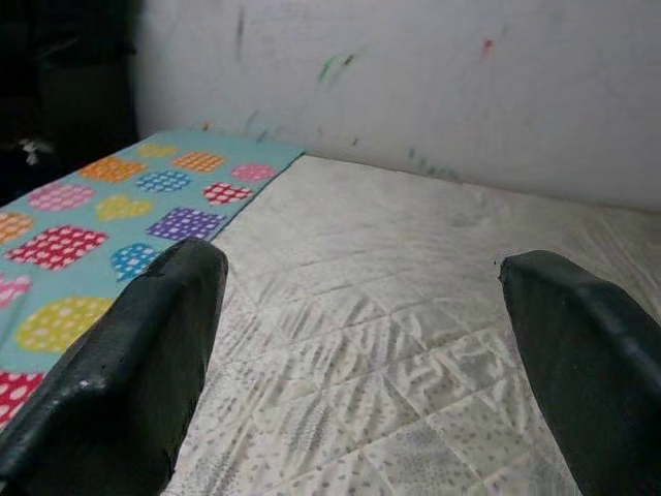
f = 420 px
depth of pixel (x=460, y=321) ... 70.3 centimeters
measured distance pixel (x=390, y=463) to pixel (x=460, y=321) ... 29.5 centimeters
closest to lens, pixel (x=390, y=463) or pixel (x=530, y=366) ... pixel (x=530, y=366)
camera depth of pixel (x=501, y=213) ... 109.5 centimeters
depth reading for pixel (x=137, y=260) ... 76.1 centimeters
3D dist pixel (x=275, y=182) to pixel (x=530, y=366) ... 106.0 centimeters
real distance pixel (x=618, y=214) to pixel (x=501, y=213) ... 34.5 centimeters
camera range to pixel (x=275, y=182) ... 111.9 centimeters
